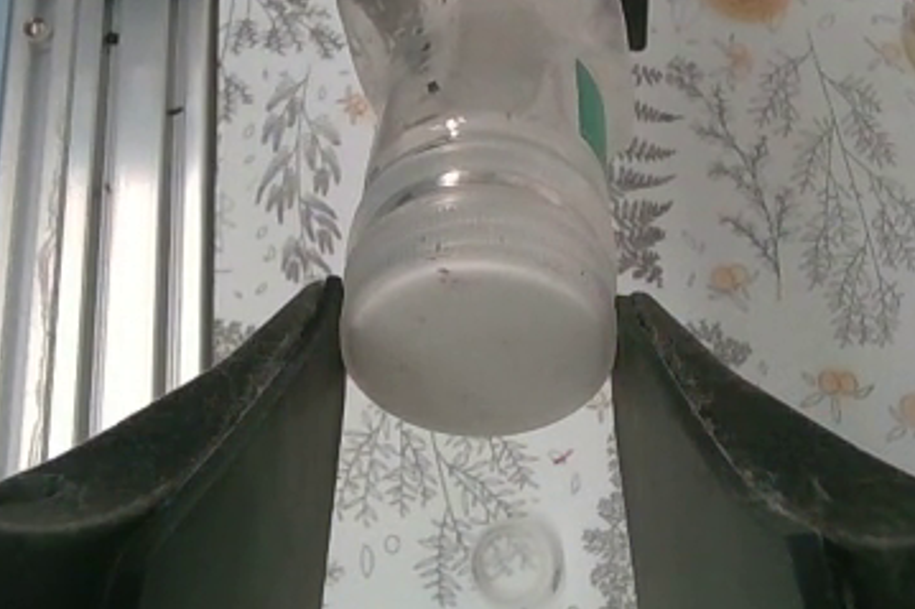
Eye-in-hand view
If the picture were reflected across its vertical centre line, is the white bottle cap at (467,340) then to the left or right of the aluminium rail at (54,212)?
Left
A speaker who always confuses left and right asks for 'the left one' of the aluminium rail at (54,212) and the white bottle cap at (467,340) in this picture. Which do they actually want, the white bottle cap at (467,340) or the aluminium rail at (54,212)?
The white bottle cap
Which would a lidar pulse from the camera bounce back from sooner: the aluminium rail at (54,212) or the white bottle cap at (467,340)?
The white bottle cap
